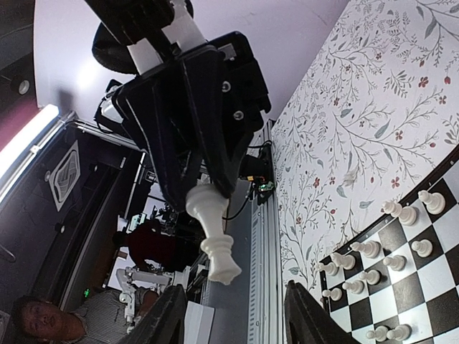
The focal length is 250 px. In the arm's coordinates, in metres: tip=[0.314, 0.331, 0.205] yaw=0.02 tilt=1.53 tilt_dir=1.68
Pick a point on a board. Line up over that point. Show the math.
Board: pixel (417, 297)
Spot straight below the gripper: (440, 308)
Gap right in the picture ≈ -0.009 m
Gap up in the picture ≈ 0.020 m
Picture right, in the arm's axes = (cos(yaw), sin(yaw)) = (cos(0.02), sin(0.02)) = (1.000, 0.020)
Picture up, in the arm's axes = (-sin(yaw), cos(yaw)) = (-0.020, 1.000)
Move = gap right · picture right + gap up · picture up = -0.009 · (1.000, 0.020) + 0.020 · (-0.020, 1.000) = (-0.009, 0.020) m
New position = tip + move = (0.314, 0.331) + (-0.009, 0.020) = (0.305, 0.351) m
Length of the move = √((-0.009)² + 0.020²) = 0.022 m
Already lined up (within 0.02 m)? 0.022 ≥ 0.02, so no
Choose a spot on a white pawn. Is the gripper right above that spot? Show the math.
White pawn: pixel (423, 247)
Spot straight below the gripper: (440, 308)
Gap right in the picture ≈ 0.024 m, after correcting for the viewing angle (in raw pixels, the point is left of the landing spot)
Gap up in the picture ≈ 0.050 m
Picture right, in the arm's axes = (cos(yaw), sin(yaw)) = (cos(0.02), sin(0.02)) = (1.000, 0.020)
Picture up, in the arm's axes = (-sin(yaw), cos(yaw)) = (-0.020, 1.000)
Move = gap right · picture right + gap up · picture up = 0.024 · (1.000, 0.020) + 0.050 · (-0.020, 1.000) = (0.023, 0.050) m
New position = tip + move = (0.314, 0.331) + (0.023, 0.050) = (0.337, 0.381) m
Length of the move = √(0.023² + 0.050²) = 0.055 m
Lined up (within 0.02 m)? 0.055 ≥ 0.02, so no
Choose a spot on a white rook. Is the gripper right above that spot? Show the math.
White rook: pixel (206, 204)
Spot straight below the gripper: (440, 308)
Gap right in the picture ≈ 0.023 m, after correcting for the viewing angle (in raw pixels, the point is left of the landing spot)
Gap up in the picture ≈ 0.024 m
Picture right, in the arm's axes = (cos(yaw), sin(yaw)) = (cos(0.02), sin(0.02)) = (1.000, 0.020)
Picture up, in the arm's axes = (-sin(yaw), cos(yaw)) = (-0.020, 1.000)
Move = gap right · picture right + gap up · picture up = 0.023 · (1.000, 0.020) + 0.024 · (-0.020, 1.000) = (0.023, 0.024) m
New position = tip + move = (0.314, 0.331) + (0.023, 0.024) = (0.337, 0.355) m
Length of the move = √(0.023² + 0.024²) = 0.033 m
Lined up (within 0.02 m)? 0.033 ≥ 0.02, so no
